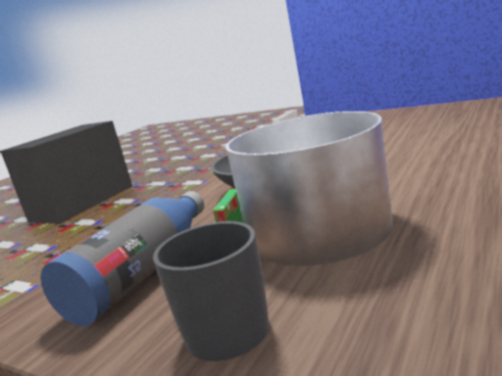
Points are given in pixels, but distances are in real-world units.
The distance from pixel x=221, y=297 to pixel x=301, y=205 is 5.0 in.
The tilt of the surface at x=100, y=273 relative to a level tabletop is 66 degrees.
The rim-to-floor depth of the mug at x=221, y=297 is 2.8 in.
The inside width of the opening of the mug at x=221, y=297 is 2.6 in.
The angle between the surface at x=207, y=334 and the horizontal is 86 degrees.
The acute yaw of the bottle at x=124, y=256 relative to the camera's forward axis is 30 degrees.
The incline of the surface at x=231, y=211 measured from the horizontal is 90 degrees.
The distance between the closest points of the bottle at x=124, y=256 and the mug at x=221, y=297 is 1.7 in.
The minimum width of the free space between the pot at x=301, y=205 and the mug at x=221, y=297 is 2.5 in.
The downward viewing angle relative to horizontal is 18 degrees.
